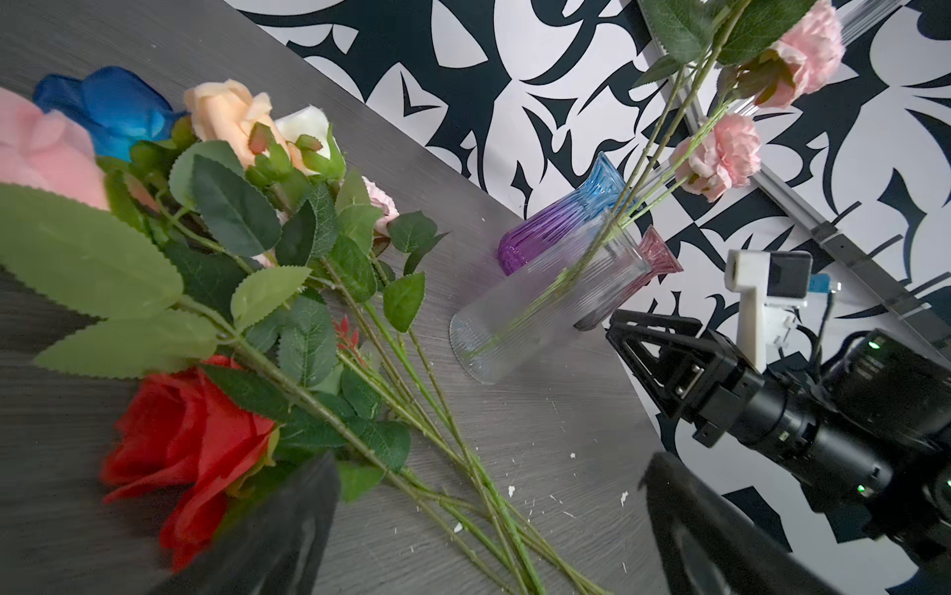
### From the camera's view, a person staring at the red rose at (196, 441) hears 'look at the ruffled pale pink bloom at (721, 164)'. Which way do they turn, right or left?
right

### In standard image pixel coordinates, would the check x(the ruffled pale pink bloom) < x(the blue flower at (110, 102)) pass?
no

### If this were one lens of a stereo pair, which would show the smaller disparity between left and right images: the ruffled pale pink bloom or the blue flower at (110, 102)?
the ruffled pale pink bloom

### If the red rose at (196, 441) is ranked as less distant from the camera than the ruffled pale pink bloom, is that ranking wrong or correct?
correct

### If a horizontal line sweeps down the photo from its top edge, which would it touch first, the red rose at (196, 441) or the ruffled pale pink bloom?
the ruffled pale pink bloom

